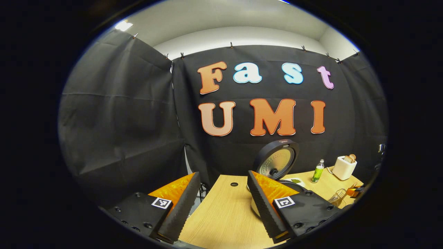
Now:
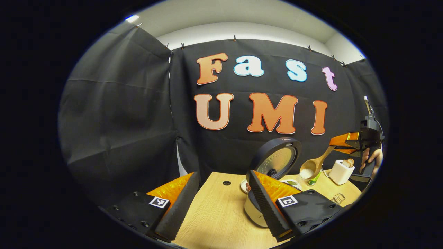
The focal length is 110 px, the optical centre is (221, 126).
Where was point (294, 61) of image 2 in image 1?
[289, 64]
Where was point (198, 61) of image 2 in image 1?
[198, 70]
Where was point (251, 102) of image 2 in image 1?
[252, 108]
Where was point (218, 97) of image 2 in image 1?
[220, 105]
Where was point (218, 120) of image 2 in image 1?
[223, 126]
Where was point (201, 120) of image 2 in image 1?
[207, 127]
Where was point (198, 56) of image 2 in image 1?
[199, 65]
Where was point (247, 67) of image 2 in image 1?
[245, 75]
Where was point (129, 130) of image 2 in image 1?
[141, 140]
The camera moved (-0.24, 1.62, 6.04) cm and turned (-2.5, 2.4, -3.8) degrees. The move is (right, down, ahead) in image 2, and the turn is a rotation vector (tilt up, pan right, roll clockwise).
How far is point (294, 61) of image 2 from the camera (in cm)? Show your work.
Match in image 1: (289, 64)
Lens distortion: too large to triangulate
Estimated depth ≈ 62.1 cm
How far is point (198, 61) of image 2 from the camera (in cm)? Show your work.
Match in image 1: (198, 70)
Lens distortion: too large to triangulate
Estimated depth ≈ 81.1 cm
